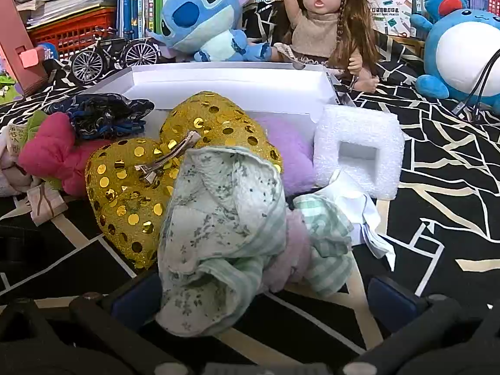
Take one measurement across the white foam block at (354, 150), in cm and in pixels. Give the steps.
True size ≈ 5.9 cm
Edge pixels: (314, 145), (402, 158)
Size in pixels = √((402 - 314)² + (158 - 145)²) = 89 px
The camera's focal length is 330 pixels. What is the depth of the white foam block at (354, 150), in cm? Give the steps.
Depth = focal length × true size / size in pixels = 330 × 5.9 / 89 = 21.9 cm
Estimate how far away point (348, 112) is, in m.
0.225
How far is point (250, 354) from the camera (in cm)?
12.3
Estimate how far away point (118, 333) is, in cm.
6.8
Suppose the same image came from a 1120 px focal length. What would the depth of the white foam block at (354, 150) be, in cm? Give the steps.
Depth = focal length × true size / size in pixels = 1120 × 5.9 / 89 = 74.2 cm
